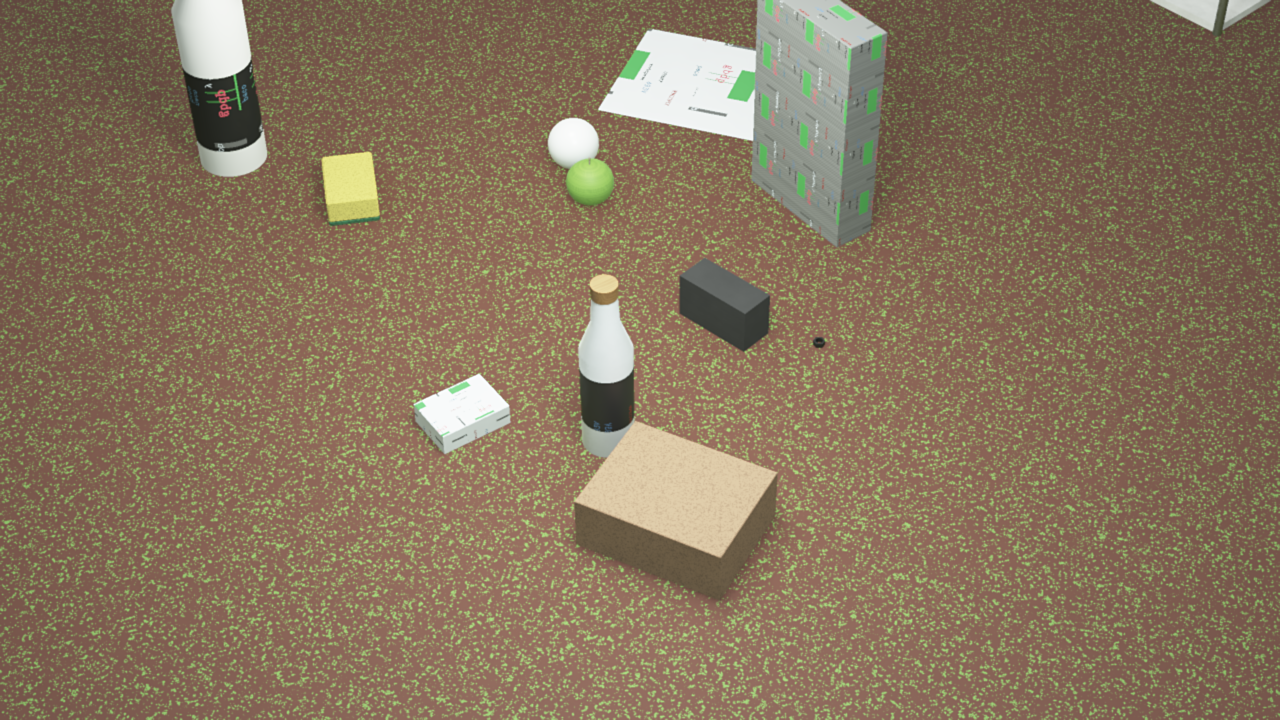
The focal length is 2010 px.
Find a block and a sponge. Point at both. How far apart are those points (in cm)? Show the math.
Block: pixel (724, 304), depth ~ 237.0 cm
Sponge: pixel (350, 189), depth ~ 257.0 cm
Difference across the image ~ 49.3 cm
Depth difference = 257.0 - 237.0 = 20.0 cm
Distance = sqrt(difference across the image**2 + depth difference**2) = sqrt(49.3**2 + 20.0**2) = 53.2 cm
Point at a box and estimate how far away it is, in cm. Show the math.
Location: (462, 413)
Edge pixels: (425, 431), (498, 396)
Span in pixels = sqrt((498 - 425)**2 + (431 - 396)**2) = 81 px
Actual span ~ 9.3 cm
Depth = focal length * actual span / span in pixels = 2010 * 9.3 / 81 = 230.8 cm
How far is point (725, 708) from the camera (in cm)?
200.5
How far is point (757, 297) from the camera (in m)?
2.372
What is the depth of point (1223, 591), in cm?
211.0
